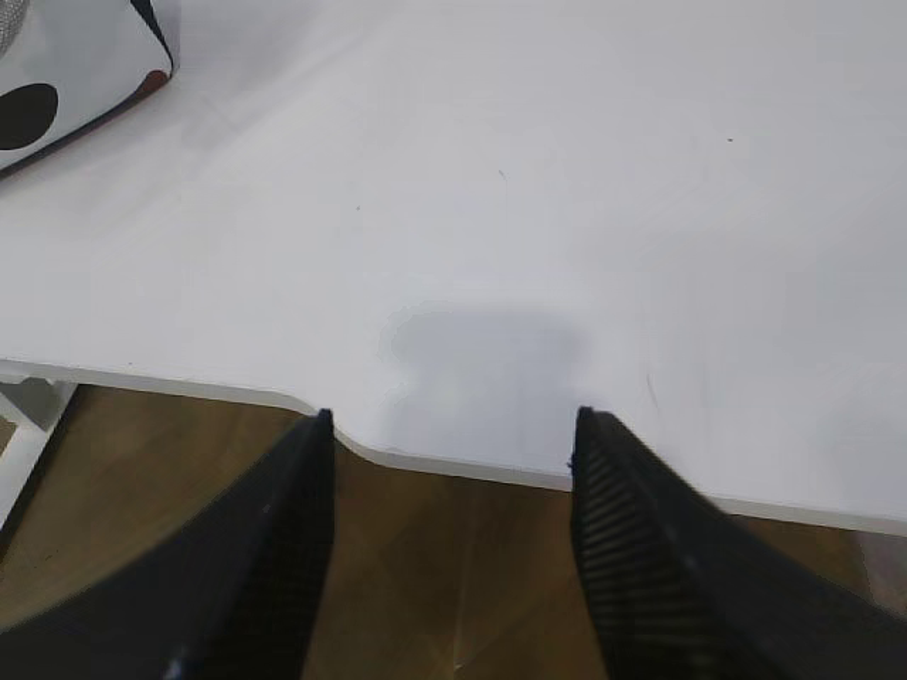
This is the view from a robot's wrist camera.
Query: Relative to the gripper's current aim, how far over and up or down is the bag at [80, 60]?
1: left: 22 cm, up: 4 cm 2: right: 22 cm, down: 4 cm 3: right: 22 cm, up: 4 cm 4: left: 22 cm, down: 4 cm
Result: 1: left: 22 cm, up: 4 cm
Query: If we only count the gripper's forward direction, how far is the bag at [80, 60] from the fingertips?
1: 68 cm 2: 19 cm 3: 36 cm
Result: 3: 36 cm
